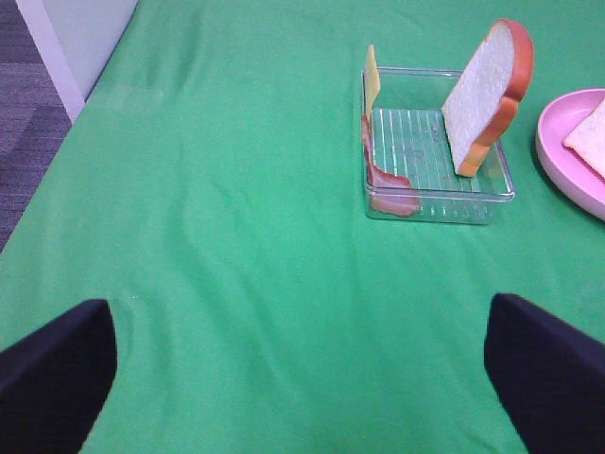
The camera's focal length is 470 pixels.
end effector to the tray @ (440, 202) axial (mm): 321
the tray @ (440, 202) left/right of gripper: right
